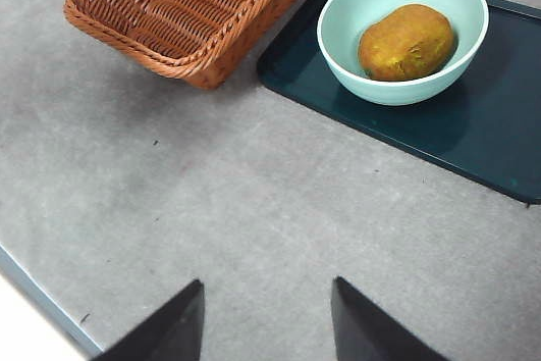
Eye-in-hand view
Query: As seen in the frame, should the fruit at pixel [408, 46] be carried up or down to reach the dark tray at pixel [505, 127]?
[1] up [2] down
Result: 2
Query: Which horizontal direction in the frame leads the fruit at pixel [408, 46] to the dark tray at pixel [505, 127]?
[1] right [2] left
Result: 1
